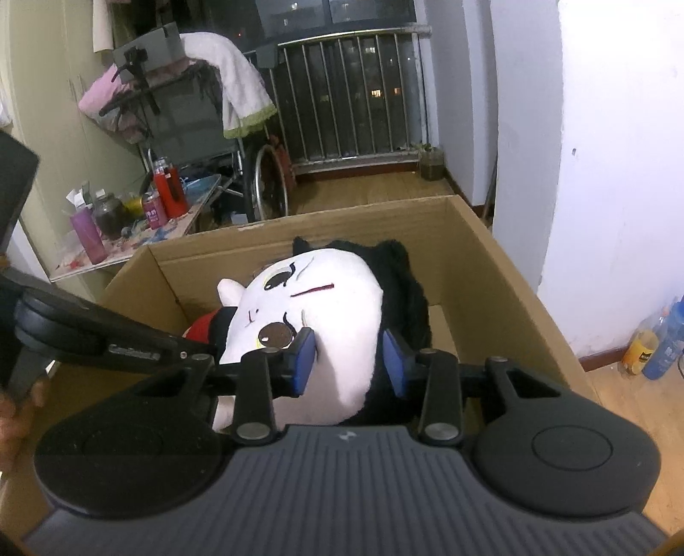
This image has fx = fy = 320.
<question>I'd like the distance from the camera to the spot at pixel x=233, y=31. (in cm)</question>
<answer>174.1 cm</answer>
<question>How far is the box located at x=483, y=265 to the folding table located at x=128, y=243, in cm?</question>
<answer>100.6 cm</answer>
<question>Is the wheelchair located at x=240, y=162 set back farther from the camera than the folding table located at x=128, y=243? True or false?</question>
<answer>true</answer>
